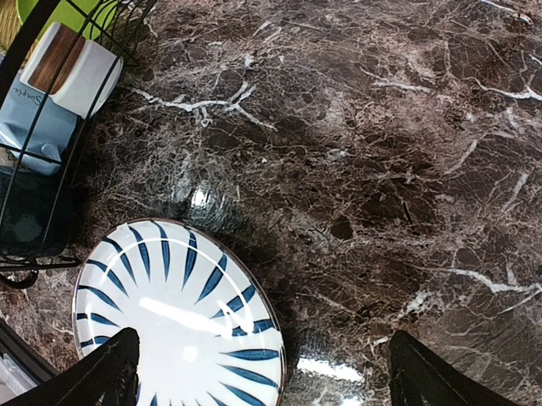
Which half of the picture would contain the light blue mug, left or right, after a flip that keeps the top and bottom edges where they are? Right.
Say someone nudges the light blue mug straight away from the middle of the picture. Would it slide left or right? Left.
